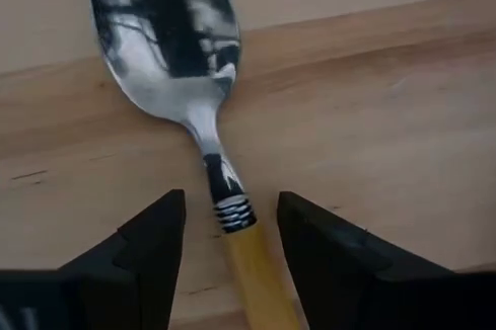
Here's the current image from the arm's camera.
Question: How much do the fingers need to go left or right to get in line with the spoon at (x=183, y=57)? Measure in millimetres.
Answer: left by 17

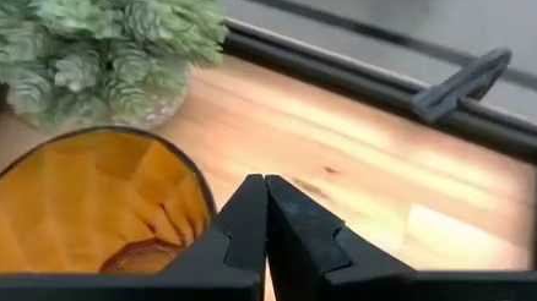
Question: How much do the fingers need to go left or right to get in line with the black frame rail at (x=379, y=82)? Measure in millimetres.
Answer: right by 101

